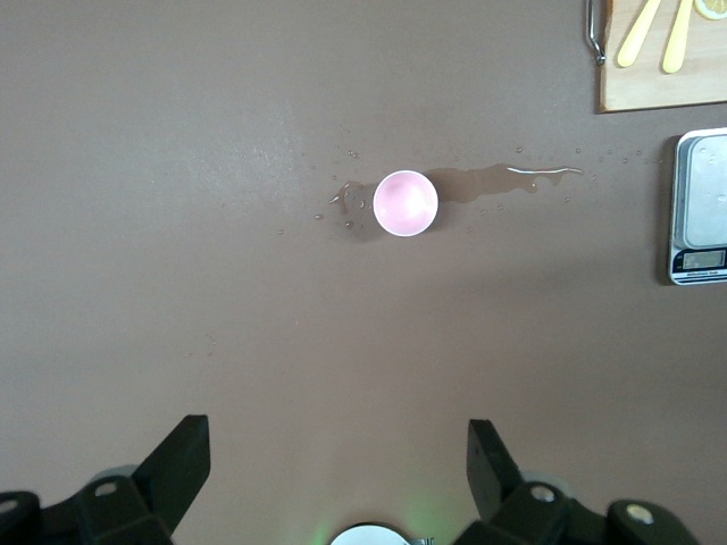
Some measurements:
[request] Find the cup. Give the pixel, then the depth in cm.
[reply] 406,204, 55.7 centimeters
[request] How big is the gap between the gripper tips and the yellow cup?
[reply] yellow cup not visible
